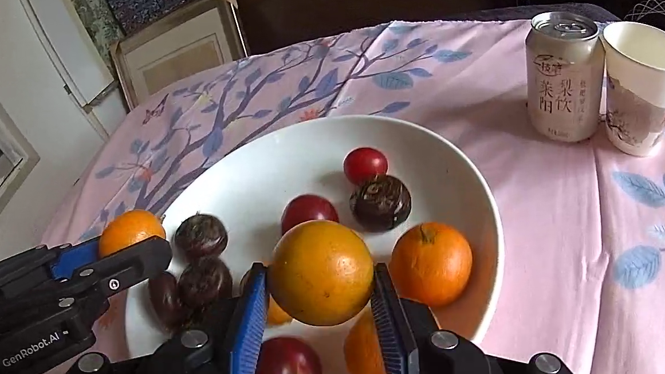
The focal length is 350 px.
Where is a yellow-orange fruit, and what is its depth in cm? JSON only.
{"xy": [322, 272], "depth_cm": 10.4}
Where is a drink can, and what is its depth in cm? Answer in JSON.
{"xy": [563, 78], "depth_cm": 19.6}
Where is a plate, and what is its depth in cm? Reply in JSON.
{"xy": [439, 161], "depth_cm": 23.3}
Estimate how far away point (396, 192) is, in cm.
22.4
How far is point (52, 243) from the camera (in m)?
0.381
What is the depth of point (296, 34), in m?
1.087
